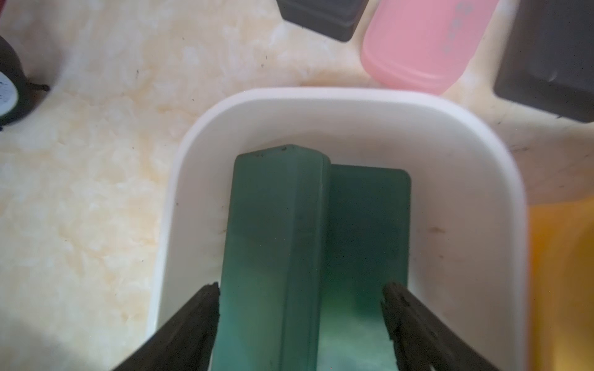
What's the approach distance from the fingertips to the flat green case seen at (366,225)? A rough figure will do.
About 0.04m
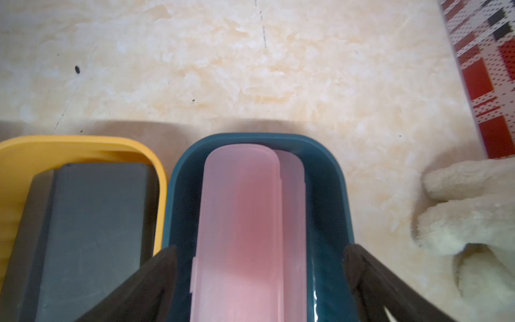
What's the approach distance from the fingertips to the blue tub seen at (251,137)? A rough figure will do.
About 0.11m
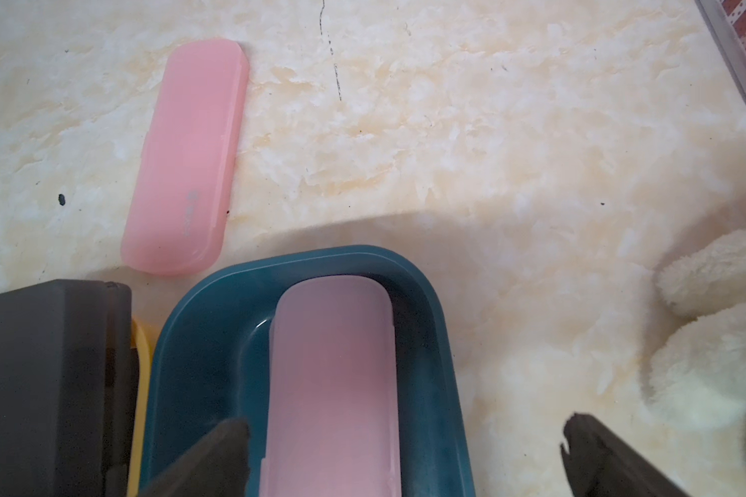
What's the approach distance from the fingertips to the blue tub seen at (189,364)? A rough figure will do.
About 0.10m
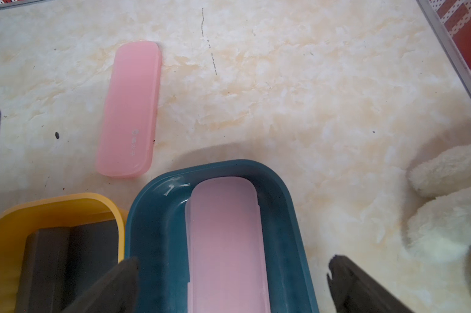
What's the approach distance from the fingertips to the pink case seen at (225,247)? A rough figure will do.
About 0.09m
